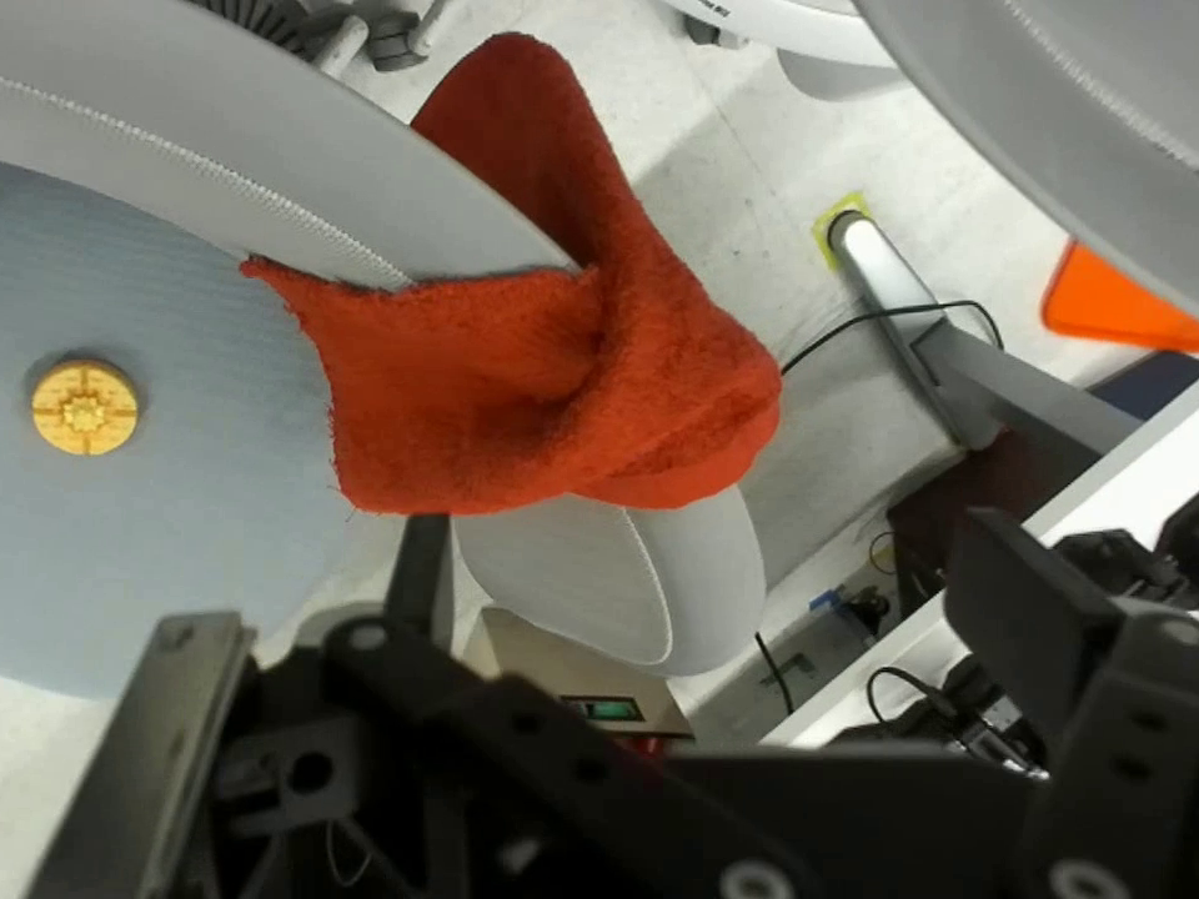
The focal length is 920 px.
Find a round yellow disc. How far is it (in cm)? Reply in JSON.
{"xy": [84, 406], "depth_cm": 69.3}
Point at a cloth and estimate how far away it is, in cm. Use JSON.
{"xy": [543, 375], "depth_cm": 30.6}
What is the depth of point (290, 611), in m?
0.829
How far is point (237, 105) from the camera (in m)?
0.256
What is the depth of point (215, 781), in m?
0.094
